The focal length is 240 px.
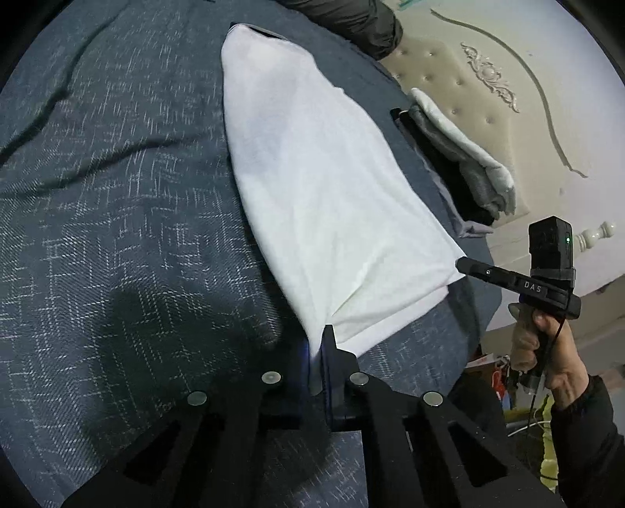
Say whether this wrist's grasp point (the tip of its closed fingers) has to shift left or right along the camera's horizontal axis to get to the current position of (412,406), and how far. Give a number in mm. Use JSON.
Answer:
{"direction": "right", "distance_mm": 32}

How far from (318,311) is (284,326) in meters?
0.027

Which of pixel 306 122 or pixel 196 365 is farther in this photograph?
pixel 306 122

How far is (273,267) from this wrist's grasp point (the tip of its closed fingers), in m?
0.040

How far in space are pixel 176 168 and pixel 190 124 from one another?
0.152ft

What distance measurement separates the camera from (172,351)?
0.315 ft

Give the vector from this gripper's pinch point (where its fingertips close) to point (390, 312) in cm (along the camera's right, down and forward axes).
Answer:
(5.7, 0.1, 4.2)

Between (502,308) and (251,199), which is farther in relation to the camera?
(502,308)

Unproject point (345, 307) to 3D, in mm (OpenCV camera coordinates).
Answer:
(19, 26, 147)

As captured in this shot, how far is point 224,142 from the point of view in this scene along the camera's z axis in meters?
0.156

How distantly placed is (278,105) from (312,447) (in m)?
0.254

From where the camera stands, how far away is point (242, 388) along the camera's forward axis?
0.234 feet

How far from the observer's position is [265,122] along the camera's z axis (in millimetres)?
162

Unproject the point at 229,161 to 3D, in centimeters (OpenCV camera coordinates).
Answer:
(-6.1, -7.4, 15.3)

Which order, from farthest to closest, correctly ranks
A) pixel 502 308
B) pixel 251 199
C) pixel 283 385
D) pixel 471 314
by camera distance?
pixel 502 308 → pixel 471 314 → pixel 251 199 → pixel 283 385

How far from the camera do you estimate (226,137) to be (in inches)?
6.20

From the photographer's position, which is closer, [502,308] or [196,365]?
[196,365]

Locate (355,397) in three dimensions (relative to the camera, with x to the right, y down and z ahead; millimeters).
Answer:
(14, 45, 73)

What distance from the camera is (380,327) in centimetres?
17.0

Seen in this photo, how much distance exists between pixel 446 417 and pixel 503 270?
0.229m

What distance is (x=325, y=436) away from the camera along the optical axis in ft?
0.396

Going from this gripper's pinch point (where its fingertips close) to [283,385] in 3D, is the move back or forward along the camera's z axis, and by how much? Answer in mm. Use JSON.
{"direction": "back", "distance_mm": 53}

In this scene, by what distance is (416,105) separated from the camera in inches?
17.40

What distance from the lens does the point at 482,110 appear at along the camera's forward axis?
558 millimetres

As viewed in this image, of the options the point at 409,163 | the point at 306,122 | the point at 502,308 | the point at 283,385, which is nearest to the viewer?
the point at 283,385

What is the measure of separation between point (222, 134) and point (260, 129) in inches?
1.19

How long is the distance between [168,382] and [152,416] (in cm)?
2.1
